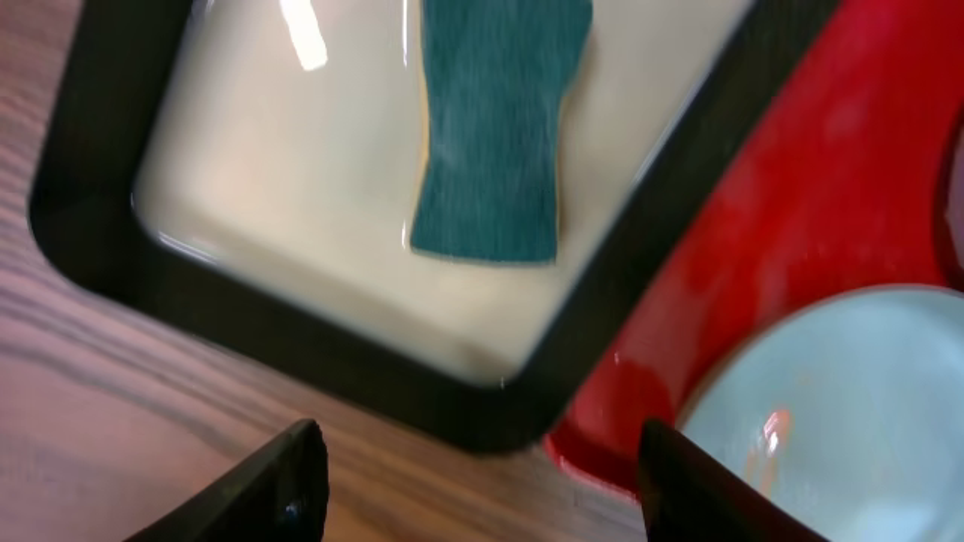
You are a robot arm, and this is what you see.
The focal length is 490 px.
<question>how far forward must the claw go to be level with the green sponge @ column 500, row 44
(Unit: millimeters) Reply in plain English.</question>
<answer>Moving straight along its axis, the tool tip reaches the level of the green sponge @ column 500, row 44 after 94 mm.</answer>
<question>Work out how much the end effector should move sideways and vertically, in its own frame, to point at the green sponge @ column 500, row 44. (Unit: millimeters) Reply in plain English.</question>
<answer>To center the green sponge @ column 500, row 44 on the tool axis, the gripper moves 6 mm right and 69 mm up.</answer>
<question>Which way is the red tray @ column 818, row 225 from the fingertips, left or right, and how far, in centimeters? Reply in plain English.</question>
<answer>Taken left-right from the claw, the red tray @ column 818, row 225 is located 14.2 cm right.</answer>
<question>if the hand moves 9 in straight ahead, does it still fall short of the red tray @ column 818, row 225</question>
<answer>no</answer>
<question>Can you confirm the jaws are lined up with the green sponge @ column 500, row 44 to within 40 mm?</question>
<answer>no</answer>
